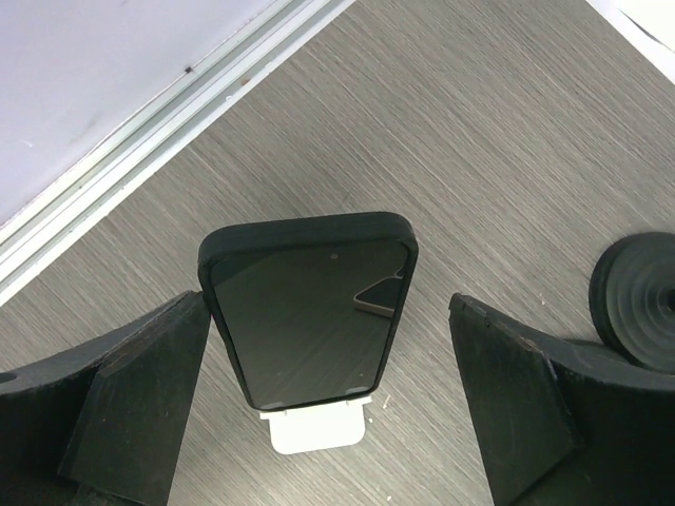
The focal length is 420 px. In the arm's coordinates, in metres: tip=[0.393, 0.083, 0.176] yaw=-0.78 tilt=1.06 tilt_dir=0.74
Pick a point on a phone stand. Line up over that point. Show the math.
Phone stand: at (335, 424)
Going straight down, the gripper lands at: (327, 306)
Gap right in the image ≈ 0.018 m
Gap up in the image ≈ -0.074 m
Image right, in the arm's axes = (cos(yaw), sin(yaw)) = (cos(-0.78), sin(-0.78)) = (0.711, -0.703)
Image up, in the arm's axes = (-sin(yaw), cos(yaw)) = (0.703, 0.711)
Move = gap right · image right + gap up · image up = 0.018 · (0.711, -0.703) + (-0.074) · (0.703, 0.711) = (-0.039, -0.065) m
Goal = tip + move = (0.393, 0.083) + (-0.039, -0.065) = (0.354, 0.018) m
Distance to move = √((-0.039)² + (-0.065)²) = 0.076 m
Lined up before moving (within 0.02 m)? 0.076 ≥ 0.02, so no
